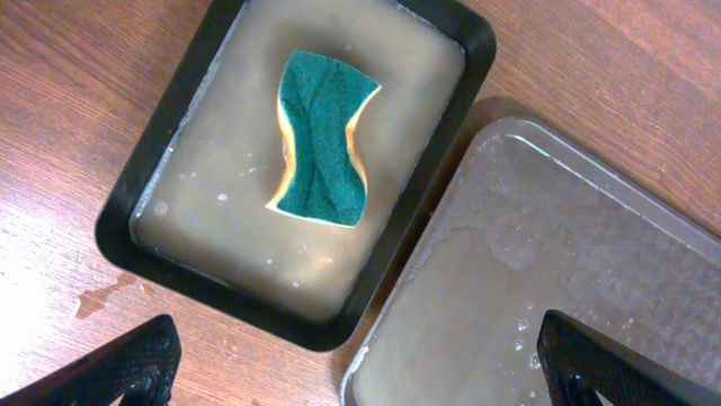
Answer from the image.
Where in the image can you see a black tray? Write none for anything that's not in the picture.
Answer:
<144, 177>
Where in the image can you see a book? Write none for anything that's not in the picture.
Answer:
none
the depth at the spot at pixel <300, 276>, in millimeters? Reply in plain English.
Answer:
293 millimetres from the camera.
